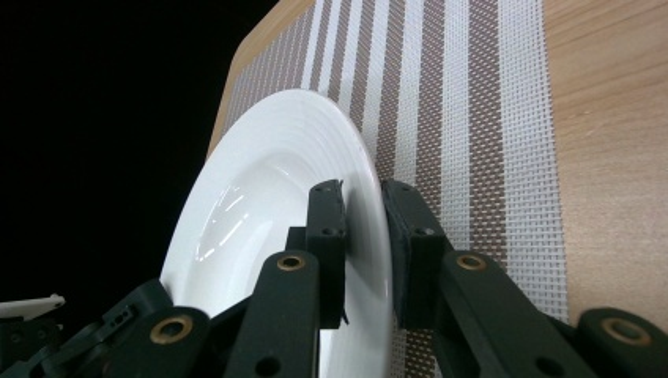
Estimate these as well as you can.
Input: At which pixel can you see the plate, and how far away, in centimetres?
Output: column 260, row 213, 20 cm
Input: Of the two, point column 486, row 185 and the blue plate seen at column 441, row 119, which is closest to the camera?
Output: I can't find the blue plate in this picture.
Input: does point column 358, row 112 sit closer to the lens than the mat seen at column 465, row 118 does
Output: no
